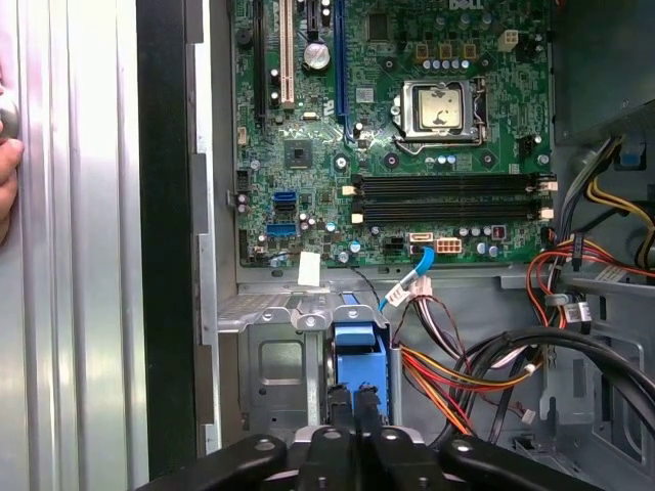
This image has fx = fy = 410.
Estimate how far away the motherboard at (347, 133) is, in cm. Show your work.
Actual span ~ 24.5 cm
Endpoints: (235, 133), (549, 133)
Span in the image = 549 - 235 = 314 px
Distance = focal length * actual span / span in the image = 410 * 24.5 / 314 = 32.0 cm
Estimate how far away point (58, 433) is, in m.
0.327
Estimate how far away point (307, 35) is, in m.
0.309
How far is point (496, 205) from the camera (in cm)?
31.1
